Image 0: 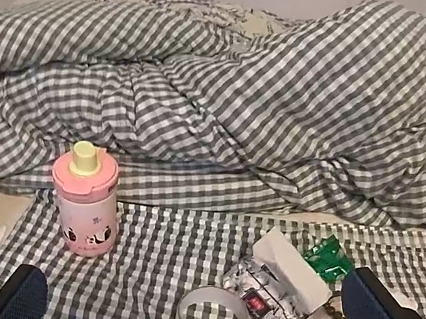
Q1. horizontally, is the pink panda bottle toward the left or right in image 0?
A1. Left

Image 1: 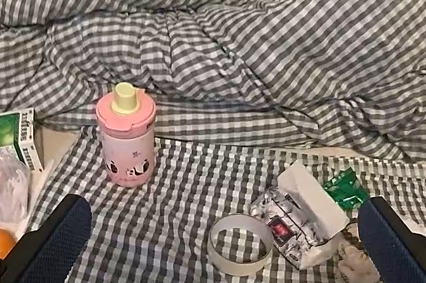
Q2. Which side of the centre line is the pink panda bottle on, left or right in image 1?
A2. Left

